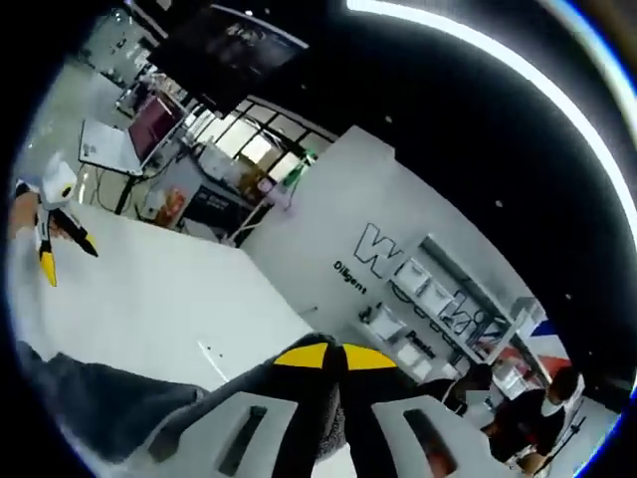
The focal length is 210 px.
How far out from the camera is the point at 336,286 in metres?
2.606

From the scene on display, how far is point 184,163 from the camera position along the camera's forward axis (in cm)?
179.9

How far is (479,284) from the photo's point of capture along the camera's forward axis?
5.621 ft

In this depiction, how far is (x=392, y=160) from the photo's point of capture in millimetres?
2602

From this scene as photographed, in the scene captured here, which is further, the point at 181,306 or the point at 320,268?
the point at 320,268

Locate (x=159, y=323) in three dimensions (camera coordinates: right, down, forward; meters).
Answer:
(-0.360, 0.155, 0.315)

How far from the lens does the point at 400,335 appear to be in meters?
2.354

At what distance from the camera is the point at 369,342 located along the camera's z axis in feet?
7.721

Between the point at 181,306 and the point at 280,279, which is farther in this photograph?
the point at 280,279

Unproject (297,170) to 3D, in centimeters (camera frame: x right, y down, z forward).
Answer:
(-39.5, -91.9, 233.7)

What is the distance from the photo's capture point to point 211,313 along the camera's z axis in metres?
0.494

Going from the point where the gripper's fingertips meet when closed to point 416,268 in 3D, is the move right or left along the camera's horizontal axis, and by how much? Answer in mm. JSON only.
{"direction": "right", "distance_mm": 795}

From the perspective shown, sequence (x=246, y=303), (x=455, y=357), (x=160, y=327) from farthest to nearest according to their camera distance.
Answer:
(x=455, y=357) > (x=246, y=303) > (x=160, y=327)

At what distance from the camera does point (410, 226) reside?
2526 mm

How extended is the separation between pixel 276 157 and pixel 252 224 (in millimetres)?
1672

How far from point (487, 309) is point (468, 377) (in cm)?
148.5

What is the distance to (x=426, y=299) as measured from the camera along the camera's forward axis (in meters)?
1.826

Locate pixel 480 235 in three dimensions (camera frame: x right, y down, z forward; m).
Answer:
(1.999, -0.183, 2.315)

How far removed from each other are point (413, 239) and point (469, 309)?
1195mm

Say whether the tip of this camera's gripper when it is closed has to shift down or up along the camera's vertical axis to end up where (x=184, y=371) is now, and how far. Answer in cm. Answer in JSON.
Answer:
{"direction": "down", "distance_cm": 17.7}

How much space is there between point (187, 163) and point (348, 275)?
2.341 metres

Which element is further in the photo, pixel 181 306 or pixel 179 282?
pixel 179 282

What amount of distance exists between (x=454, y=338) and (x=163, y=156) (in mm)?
3949

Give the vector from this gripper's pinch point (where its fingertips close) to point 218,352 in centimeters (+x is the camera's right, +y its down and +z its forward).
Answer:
(-27.4, 18.5, 27.3)

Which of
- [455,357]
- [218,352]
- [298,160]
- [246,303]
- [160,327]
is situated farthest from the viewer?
[298,160]

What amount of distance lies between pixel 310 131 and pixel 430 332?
3.879m

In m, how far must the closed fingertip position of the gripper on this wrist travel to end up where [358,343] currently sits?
2.523
